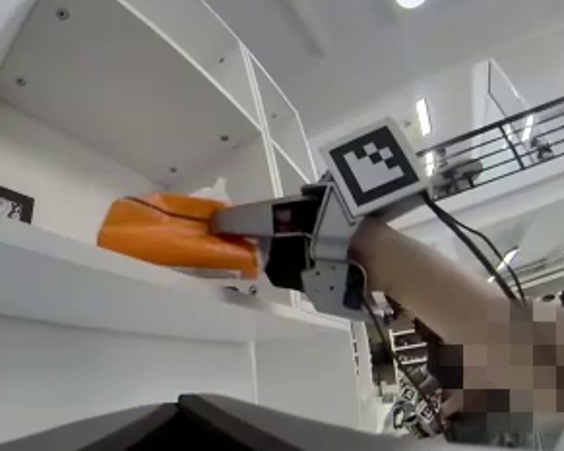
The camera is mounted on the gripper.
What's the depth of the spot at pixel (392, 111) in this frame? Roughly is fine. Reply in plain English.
It's 4017 mm away.
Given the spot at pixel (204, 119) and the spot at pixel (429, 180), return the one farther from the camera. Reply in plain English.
The spot at pixel (204, 119) is deeper.
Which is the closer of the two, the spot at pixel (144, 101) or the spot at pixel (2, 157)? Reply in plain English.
The spot at pixel (2, 157) is closest.
